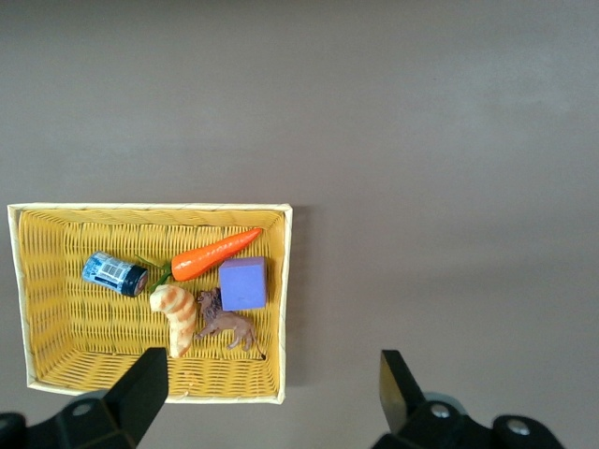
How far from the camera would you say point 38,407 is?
610mm

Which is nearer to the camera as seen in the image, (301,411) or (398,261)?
(398,261)

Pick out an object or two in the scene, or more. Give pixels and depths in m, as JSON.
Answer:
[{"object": "yellow basket", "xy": [56, 282], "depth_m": 0.559}]

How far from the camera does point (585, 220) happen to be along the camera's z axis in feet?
1.757

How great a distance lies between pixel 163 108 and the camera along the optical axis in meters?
0.529

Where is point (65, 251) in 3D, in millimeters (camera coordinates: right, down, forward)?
(-371, 40, 562)

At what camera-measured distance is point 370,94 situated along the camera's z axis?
518 millimetres

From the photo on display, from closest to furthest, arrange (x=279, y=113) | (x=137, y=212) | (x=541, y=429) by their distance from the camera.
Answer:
(x=541, y=429)
(x=137, y=212)
(x=279, y=113)

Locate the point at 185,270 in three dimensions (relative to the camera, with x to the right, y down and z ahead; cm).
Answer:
(-16.8, 6.5, 52.5)

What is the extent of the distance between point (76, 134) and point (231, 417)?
514 mm

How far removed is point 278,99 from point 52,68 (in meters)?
0.333

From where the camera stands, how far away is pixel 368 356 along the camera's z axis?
58.0 centimetres

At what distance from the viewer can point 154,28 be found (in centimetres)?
51.1

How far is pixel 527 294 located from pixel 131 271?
23.59 inches

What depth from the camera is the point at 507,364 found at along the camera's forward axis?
574 millimetres

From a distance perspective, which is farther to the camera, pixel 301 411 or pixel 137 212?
pixel 301 411

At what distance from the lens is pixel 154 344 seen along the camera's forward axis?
0.583 m

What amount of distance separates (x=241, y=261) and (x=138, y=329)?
0.218 metres
